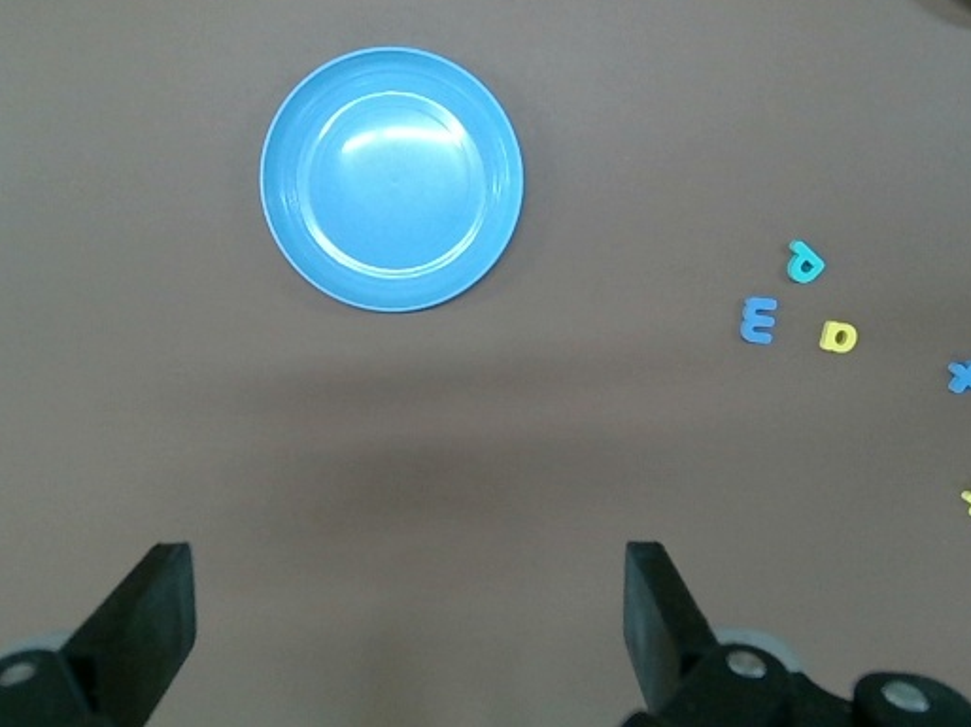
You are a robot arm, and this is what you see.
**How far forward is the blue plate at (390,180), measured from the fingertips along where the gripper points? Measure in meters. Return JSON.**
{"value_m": 0.412}

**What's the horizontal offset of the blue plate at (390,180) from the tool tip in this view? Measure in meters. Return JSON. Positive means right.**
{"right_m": -0.042}

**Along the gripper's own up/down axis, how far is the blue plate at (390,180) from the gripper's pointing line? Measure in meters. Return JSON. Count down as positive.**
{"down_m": -0.105}

